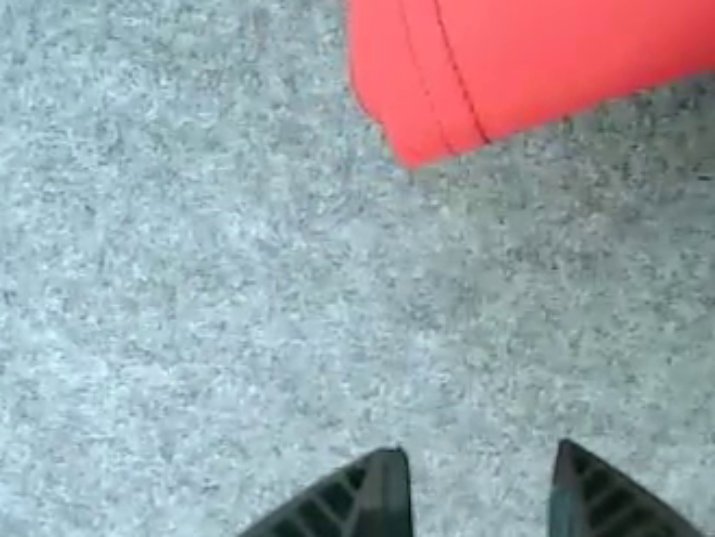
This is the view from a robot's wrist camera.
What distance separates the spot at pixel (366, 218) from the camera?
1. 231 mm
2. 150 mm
1.
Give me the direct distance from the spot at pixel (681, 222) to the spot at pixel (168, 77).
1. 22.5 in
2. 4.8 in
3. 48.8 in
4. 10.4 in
2.
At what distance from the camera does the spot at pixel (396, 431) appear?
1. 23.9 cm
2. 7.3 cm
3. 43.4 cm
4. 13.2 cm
1.
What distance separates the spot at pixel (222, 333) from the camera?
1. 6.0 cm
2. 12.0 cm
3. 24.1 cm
3.
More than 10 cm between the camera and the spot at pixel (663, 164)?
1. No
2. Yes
2.
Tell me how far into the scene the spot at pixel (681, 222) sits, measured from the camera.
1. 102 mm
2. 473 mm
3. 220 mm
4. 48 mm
3.
